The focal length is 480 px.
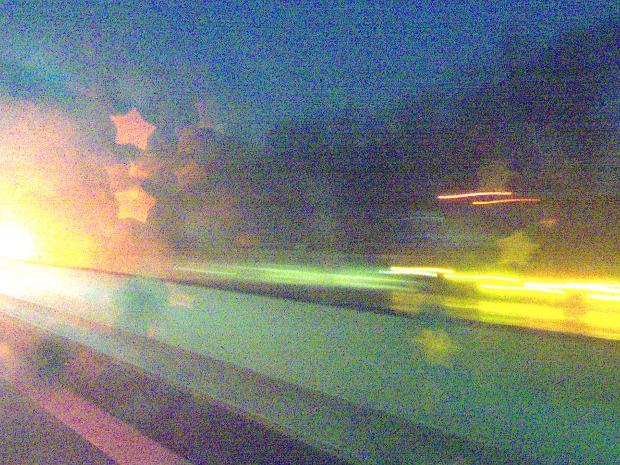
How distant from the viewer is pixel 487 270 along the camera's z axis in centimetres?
1514

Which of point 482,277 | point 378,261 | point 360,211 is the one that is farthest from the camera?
point 360,211

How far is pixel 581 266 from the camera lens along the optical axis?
13050 mm

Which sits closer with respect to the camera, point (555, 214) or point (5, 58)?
point (5, 58)

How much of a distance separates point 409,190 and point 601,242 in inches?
1337

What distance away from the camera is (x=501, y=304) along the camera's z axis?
48.3 feet

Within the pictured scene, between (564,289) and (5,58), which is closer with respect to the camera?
(5,58)

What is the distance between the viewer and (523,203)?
14.3 metres

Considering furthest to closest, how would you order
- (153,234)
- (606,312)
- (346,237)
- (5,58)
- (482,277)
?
(153,234)
(346,237)
(482,277)
(606,312)
(5,58)

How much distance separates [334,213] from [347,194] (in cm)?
377

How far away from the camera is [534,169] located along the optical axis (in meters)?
14.0

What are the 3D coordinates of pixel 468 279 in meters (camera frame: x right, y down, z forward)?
(5.35, 1.55, 15.79)

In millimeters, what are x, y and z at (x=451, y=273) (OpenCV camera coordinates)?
(4847, 1356, 16092)

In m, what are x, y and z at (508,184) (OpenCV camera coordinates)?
(6.36, -1.50, 14.79)

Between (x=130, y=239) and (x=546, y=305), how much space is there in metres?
73.8

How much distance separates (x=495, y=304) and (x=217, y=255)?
42435 mm

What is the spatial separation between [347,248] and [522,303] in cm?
2973

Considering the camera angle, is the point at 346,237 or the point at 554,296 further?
the point at 346,237

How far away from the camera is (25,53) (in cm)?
125

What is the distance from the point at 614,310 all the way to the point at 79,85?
1426cm

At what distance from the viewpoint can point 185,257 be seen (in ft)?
166

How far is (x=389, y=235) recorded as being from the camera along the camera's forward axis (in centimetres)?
4288

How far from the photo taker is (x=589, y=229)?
12.9 metres
